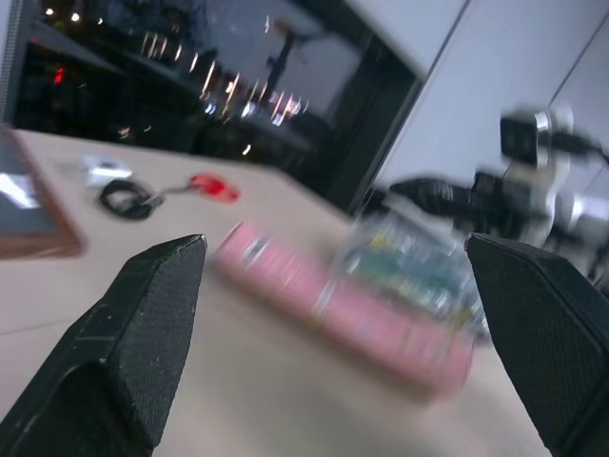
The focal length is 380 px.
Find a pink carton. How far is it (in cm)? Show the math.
Position in the image: (411, 345)
Endpoints: (221, 245), (467, 373)
Span in pixels = √((467 − 221)² + (373 − 245)²) = 277 px
True span ≈ 28.0 cm
Depth = focal length × true span ÷ span in pixels = 380 × 28.0 ÷ 277 = 38.4 cm
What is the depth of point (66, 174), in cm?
46.9
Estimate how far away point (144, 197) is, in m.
0.475
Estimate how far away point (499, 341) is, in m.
0.084
